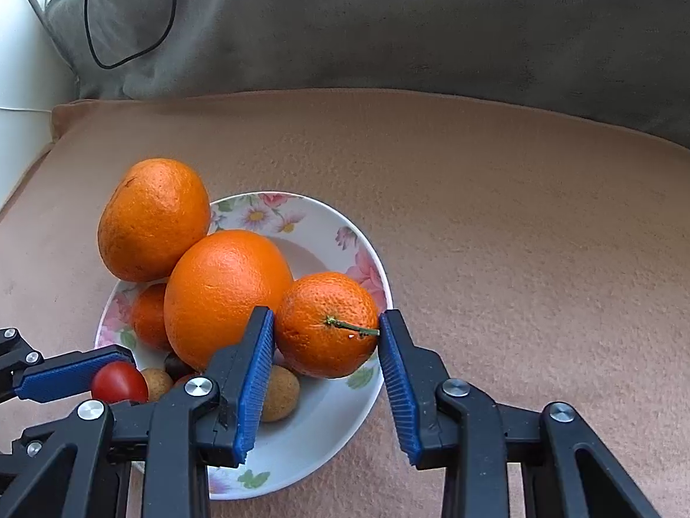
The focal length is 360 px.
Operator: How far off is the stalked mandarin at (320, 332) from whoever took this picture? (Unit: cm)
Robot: 10.9 cm
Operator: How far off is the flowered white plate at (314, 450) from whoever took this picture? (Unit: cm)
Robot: 13.0 cm
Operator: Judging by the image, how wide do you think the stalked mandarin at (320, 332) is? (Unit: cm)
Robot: 3.3 cm
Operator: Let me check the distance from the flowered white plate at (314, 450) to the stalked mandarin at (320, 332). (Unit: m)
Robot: 0.064 m
